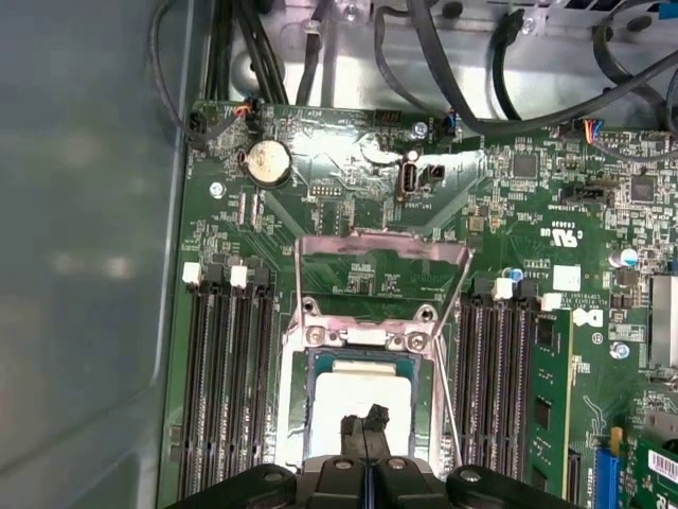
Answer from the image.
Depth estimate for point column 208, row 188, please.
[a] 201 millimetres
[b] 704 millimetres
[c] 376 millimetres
[a] 201 millimetres
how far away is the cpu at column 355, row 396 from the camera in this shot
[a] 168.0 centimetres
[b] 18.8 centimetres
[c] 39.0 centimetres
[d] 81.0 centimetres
[b] 18.8 centimetres
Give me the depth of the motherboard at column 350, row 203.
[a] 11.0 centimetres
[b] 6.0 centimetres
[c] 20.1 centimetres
[c] 20.1 centimetres
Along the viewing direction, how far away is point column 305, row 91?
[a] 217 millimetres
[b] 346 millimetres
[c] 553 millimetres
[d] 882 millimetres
[a] 217 millimetres
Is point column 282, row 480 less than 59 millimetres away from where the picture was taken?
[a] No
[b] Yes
[a] No
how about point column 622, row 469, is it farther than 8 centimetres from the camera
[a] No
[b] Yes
[b] Yes
